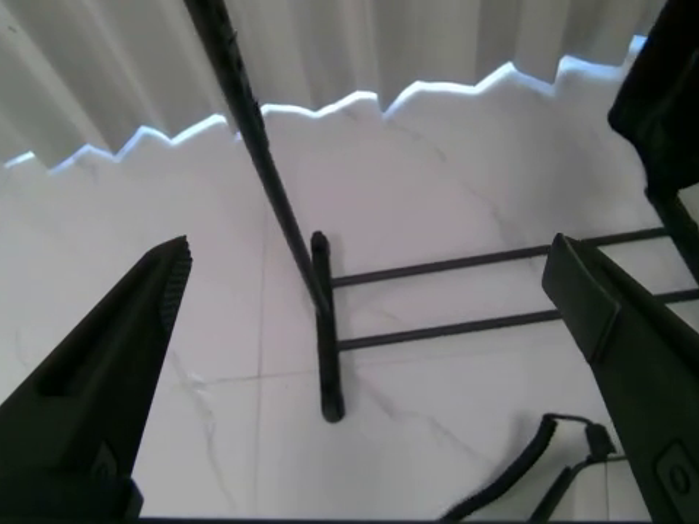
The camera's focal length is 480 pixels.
Question: Need to know if point (38, 338) is further from the camera than point (29, 140).
Answer: No

Question: Need to know if point (452, 80) is further from the camera than point (337, 252).
Answer: Yes

Question: Need to know if point (409, 220) is further from the camera than point (364, 457).
Answer: Yes

Question: How far away does point (421, 31) sit from the point where this was shot? Tell me briefly.
Answer: The depth at point (421, 31) is 1098 mm.

Question: How far is point (452, 80) to point (409, 220)? Tell me briefly.
Answer: Straight-line distance, point (452, 80) to point (409, 220): 416 mm.

